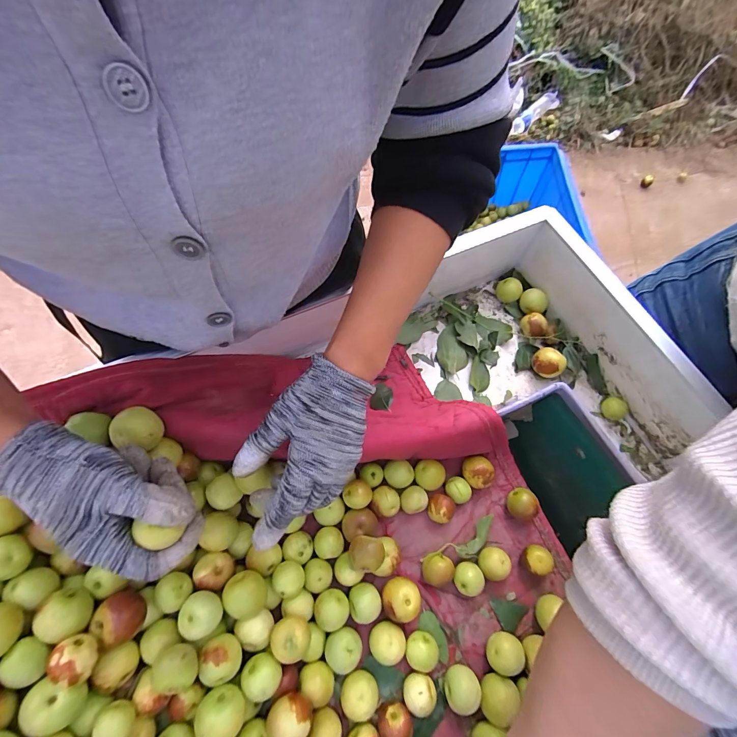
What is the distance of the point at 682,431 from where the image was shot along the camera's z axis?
403 millimetres

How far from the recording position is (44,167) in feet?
0.459

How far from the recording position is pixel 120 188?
0.156 m

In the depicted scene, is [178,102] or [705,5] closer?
[178,102]

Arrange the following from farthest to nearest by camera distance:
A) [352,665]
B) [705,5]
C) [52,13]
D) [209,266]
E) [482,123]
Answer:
[705,5] > [352,665] > [482,123] > [209,266] > [52,13]

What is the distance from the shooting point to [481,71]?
0.229 metres

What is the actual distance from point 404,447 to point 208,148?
11.60 inches

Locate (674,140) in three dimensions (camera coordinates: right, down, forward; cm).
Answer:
(134.5, -100.1, 159.4)

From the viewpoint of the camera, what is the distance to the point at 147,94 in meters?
0.138

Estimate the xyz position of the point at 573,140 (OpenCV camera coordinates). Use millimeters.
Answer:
(923, -1028, 1635)

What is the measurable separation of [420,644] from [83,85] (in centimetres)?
44.1

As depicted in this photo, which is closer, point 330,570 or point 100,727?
point 100,727

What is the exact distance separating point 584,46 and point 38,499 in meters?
2.468

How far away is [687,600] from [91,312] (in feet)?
1.279

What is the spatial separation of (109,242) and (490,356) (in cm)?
44.0

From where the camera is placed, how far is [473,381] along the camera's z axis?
0.482m

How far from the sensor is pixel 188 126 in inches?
5.90

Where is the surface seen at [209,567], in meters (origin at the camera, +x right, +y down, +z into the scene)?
(-0.143, 0.180, 0.327)

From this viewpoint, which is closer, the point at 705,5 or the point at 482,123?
the point at 482,123

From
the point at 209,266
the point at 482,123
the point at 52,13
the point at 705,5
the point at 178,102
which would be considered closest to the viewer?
the point at 52,13

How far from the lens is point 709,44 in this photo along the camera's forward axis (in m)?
1.616

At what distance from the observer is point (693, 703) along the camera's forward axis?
0.546 feet

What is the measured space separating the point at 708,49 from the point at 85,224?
2.571 metres
